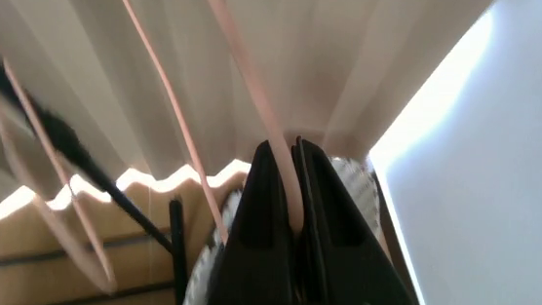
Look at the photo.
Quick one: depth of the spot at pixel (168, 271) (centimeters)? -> roughly 98.1 centimeters
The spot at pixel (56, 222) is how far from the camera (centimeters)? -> roughly 99.4 centimeters
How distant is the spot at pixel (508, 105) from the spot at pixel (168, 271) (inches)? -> roughly 38.7 inches
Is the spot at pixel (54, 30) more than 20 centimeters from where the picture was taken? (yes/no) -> yes
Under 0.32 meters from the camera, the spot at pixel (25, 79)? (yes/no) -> no
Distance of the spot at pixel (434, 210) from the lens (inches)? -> roughly 33.7 inches
